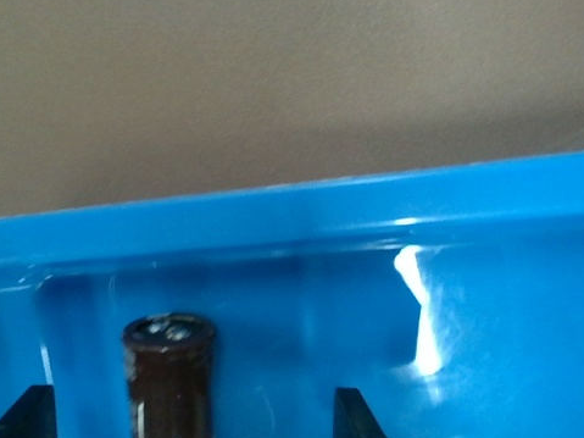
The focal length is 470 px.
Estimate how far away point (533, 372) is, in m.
0.146
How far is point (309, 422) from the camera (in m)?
0.162
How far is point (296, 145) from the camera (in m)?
0.148
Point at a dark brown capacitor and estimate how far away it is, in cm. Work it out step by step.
Pixel: (173, 412)
Endpoints: (132, 419), (213, 417)
Size in pixels = sqrt((213 - 132)^2 + (419 - 417)^2) = 81 px
Actual size ≈ 2.5 cm
Depth = focal length * actual size / size in pixels = 470 * 2.5 / 81 = 14.5 cm
